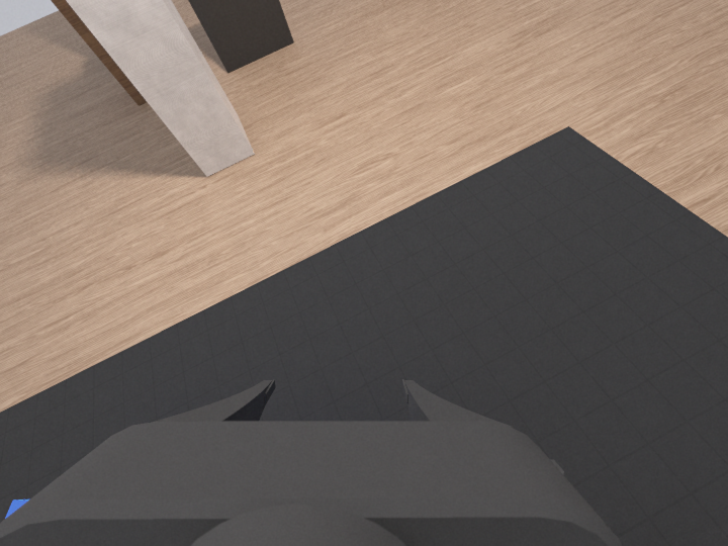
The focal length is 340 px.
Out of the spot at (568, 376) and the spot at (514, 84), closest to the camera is the spot at (568, 376).
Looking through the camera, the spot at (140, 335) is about 1.05 meters away.
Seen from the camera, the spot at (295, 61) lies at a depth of 1.70 meters.
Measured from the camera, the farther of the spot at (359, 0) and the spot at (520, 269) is the spot at (359, 0).
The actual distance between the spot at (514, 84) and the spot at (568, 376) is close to 1.40 meters.
